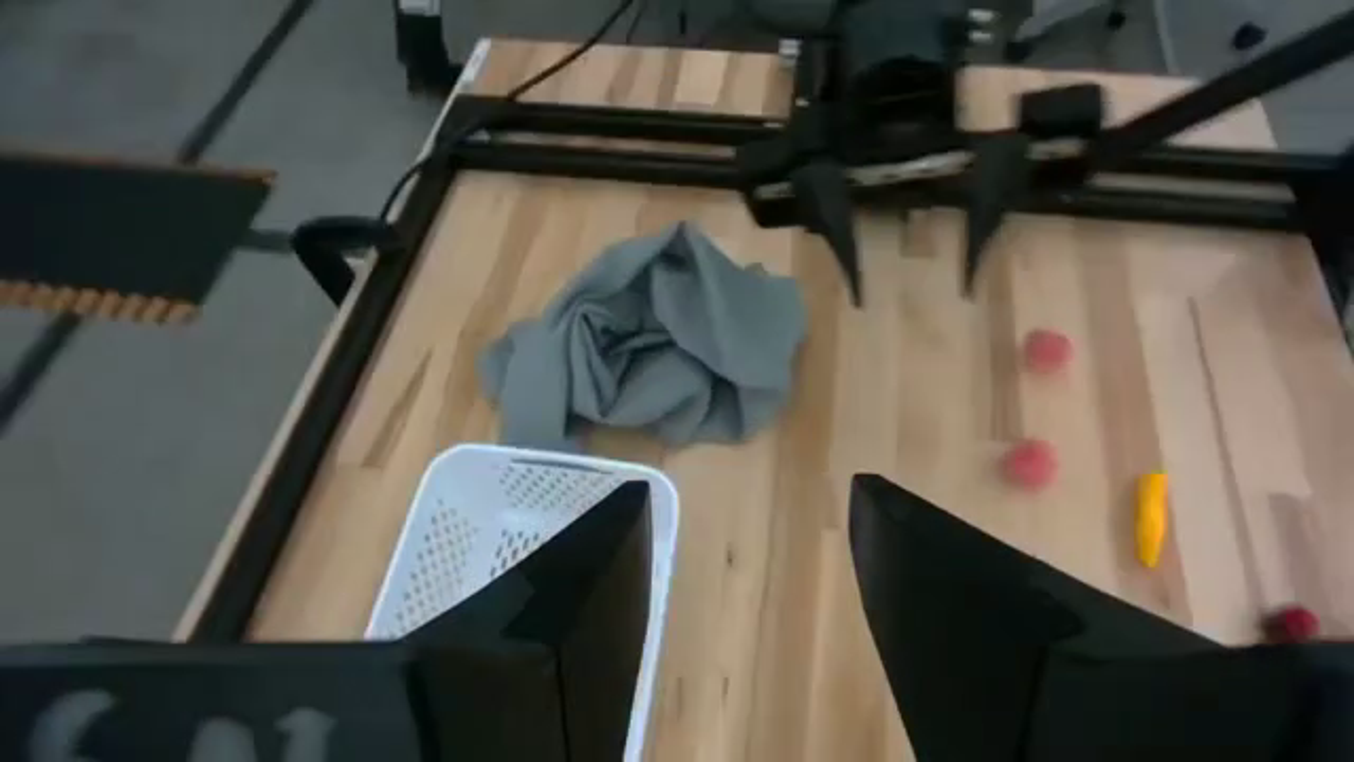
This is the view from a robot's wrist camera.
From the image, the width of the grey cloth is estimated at 13.1 centimeters.
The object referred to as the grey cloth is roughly 22.5 centimeters long.
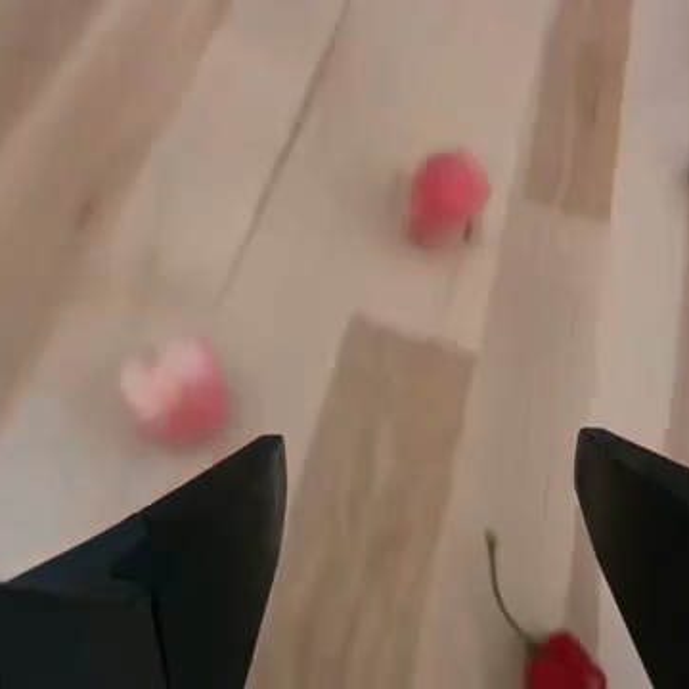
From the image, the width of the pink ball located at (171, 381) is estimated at 2.5 centimeters.
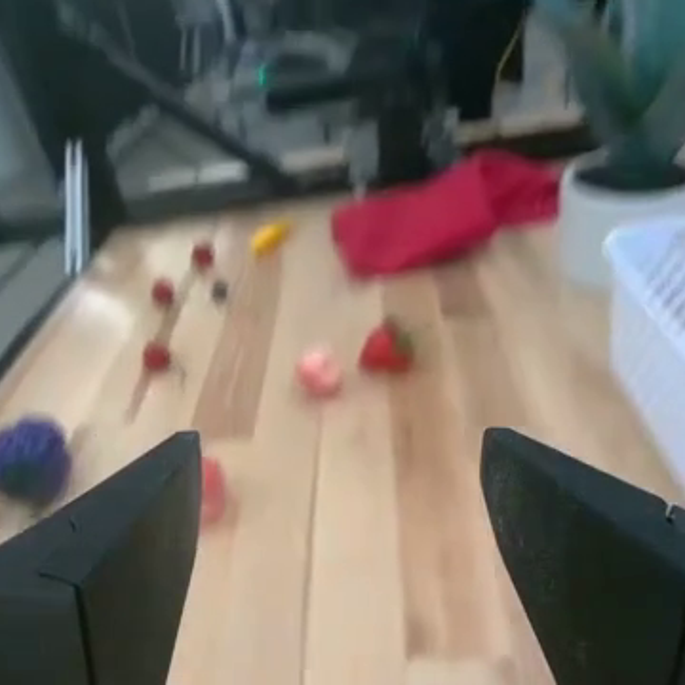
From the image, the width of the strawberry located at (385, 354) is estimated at 3.2 centimeters.
